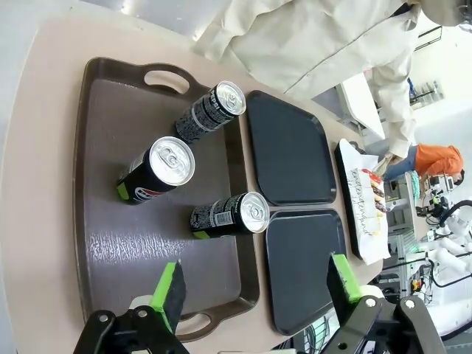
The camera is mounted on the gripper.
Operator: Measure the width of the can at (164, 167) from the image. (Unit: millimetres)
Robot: 48 millimetres.
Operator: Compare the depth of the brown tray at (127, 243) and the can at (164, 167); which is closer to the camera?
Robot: The can.
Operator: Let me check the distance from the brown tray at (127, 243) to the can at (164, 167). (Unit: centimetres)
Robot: 13.6 centimetres.
